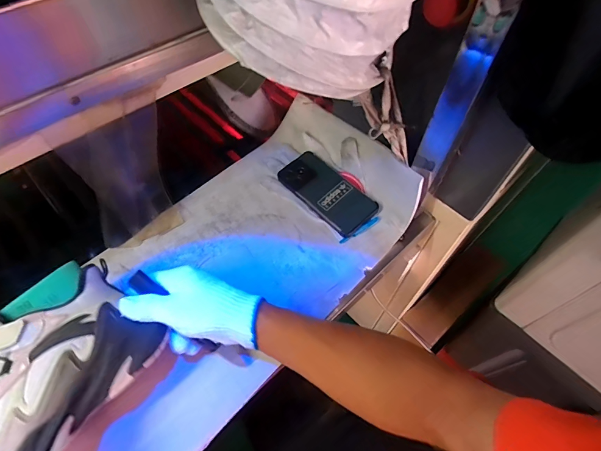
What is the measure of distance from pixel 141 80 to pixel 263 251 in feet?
0.91

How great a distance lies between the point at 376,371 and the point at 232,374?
0.19 metres

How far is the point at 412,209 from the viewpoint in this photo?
1.808ft

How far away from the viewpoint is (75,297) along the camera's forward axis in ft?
1.34

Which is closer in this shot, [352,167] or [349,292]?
[349,292]

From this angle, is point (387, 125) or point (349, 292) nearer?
point (387, 125)

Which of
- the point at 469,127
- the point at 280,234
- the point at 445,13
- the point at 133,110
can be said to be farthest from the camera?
the point at 280,234

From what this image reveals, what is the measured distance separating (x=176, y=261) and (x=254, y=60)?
1.031 ft

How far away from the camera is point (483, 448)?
329 millimetres

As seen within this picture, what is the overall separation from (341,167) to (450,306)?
58.4 cm

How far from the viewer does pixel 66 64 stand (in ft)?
1.90

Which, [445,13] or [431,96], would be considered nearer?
[445,13]

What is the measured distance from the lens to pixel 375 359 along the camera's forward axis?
38.6cm

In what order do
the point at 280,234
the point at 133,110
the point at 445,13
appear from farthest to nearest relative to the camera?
the point at 280,234
the point at 133,110
the point at 445,13

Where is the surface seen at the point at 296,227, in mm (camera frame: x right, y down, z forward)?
(-6, 3, 579)

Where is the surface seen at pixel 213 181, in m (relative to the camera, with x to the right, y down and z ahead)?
(-0.145, -0.074, 0.615)

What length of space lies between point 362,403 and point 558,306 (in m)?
0.46

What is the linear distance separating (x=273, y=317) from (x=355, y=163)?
0.31 metres

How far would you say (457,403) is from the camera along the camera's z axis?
0.35 m

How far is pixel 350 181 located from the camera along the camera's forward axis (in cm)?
60.7

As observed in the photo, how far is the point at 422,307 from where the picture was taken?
987mm

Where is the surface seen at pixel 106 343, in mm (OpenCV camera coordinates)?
(-204, 124, 391)

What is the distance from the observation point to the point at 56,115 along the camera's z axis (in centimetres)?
38.4
